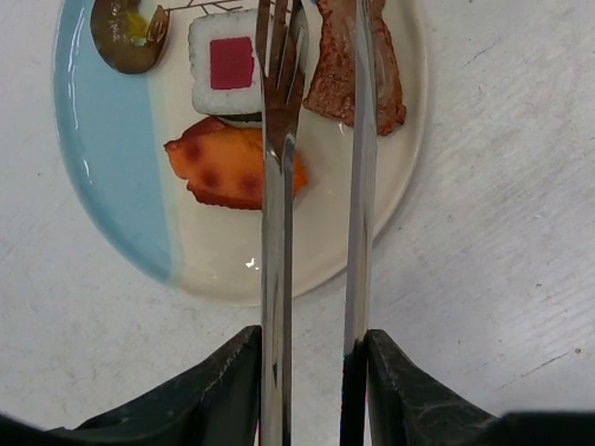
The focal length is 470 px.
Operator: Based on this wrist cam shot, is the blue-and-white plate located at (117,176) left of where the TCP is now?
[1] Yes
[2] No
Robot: [1] Yes
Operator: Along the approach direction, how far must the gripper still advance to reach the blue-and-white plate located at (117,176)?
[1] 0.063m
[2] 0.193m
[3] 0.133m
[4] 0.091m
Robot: [3] 0.133m
